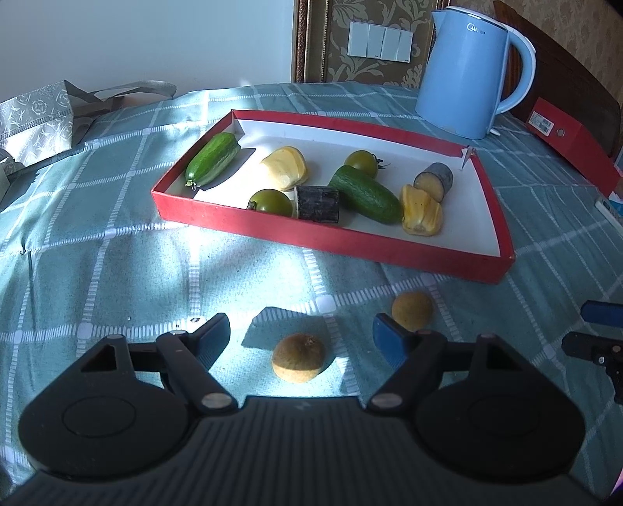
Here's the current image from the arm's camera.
spatial distance the red box located at (325,137) to the small round brown-yellow fruit located at (297,361) - 280 mm
deeper object, the small round brown-yellow fruit located at (297,361) vs the red box located at (325,137) - the red box
range to the blue kettle located at (459,97) - 391 mm
the small round brown-yellow fruit located at (297,361) est. width - 29 mm
